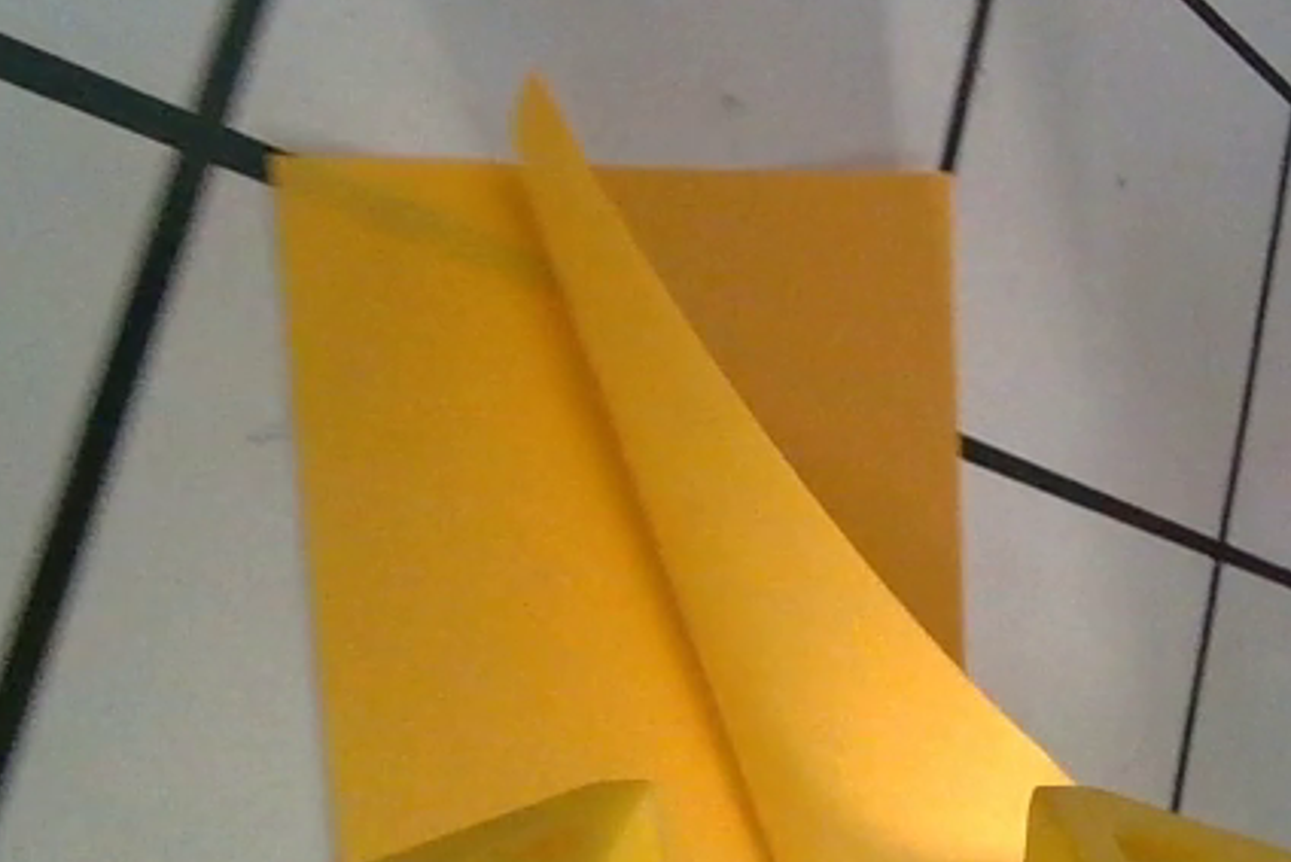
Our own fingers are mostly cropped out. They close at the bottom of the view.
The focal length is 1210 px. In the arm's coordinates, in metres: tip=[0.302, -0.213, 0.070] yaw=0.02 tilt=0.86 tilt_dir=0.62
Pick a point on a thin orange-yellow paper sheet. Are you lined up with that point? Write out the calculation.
Thin orange-yellow paper sheet: pixel (589, 580)
Where the gripper would land if lowered vertically: (474, 698)
Gap right in the picture ≈ 0.015 m
Gap up in the picture ≈ 0.013 m
Picture right, in the arm's axes = (cos(yaw), sin(yaw)) = (cos(0.02), sin(0.02)) = (1.000, 0.020)
Picture up, in the arm's axes = (-sin(yaw), cos(yaw)) = (-0.020, 1.000)
Move = gap right * picture right + gap up * picture up = 0.015 * (1.000, 0.020) + 0.013 * (-0.020, 1.000) = (0.015, 0.013) m
New position = tip + move = (0.302, -0.213) + (0.015, 0.013) = (0.317, -0.200) m
Distance to move = sqrt(0.015^2 + 0.013^2) = 0.01985 m
Lined up (within 0.02 m)? 0.01985 < 0.02, so yes
